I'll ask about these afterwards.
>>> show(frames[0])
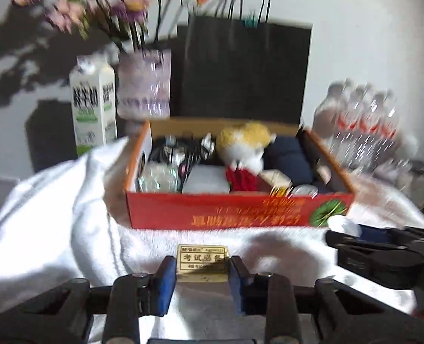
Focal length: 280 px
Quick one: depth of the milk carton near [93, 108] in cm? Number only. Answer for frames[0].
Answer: 50.0
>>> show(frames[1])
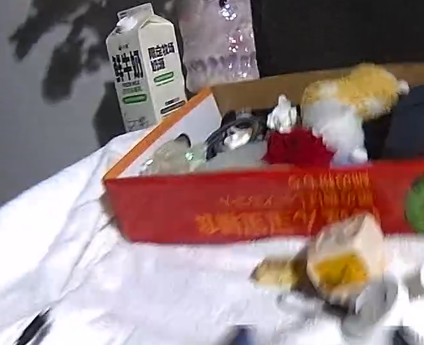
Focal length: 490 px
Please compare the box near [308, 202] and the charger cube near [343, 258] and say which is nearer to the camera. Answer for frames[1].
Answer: charger cube
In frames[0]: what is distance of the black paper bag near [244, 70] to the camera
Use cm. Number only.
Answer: 52.5
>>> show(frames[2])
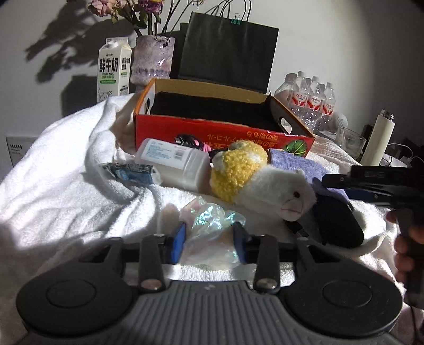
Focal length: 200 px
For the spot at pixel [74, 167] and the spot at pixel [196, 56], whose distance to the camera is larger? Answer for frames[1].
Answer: spot at pixel [196, 56]
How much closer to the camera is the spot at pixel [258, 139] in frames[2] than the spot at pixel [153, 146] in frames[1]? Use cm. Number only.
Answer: 16.6
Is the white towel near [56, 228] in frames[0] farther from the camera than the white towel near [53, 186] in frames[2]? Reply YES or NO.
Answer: YES
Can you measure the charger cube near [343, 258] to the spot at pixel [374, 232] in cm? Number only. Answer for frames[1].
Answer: 2.7
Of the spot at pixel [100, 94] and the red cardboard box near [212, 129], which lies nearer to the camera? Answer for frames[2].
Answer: red cardboard box near [212, 129]
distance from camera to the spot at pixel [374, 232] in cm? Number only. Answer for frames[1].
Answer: 27.7
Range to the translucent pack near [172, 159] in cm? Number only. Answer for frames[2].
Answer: 20.9
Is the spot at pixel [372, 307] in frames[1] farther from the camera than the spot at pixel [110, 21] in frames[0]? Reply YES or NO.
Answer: NO
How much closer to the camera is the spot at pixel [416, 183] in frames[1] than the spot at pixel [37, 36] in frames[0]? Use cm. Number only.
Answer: 29.8
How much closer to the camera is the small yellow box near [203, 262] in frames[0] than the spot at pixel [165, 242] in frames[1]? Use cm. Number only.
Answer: 27.4
